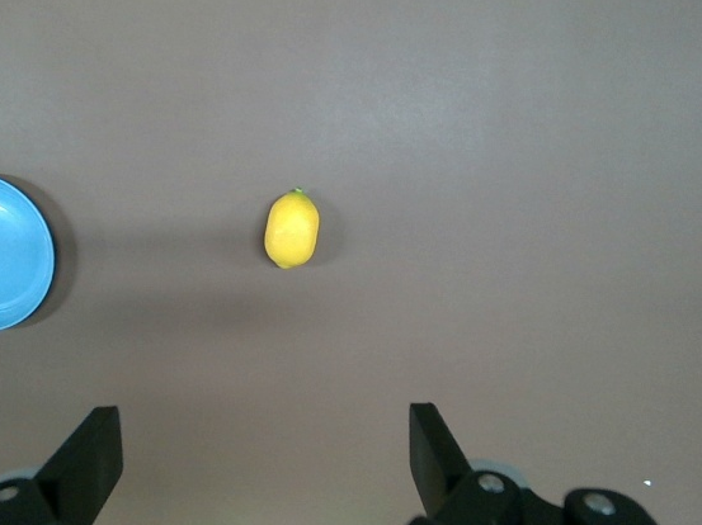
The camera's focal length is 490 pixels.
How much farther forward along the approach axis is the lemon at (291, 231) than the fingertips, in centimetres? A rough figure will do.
38
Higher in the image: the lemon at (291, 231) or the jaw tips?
the lemon at (291, 231)
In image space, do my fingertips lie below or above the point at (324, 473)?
above
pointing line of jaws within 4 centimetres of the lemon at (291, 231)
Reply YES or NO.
YES
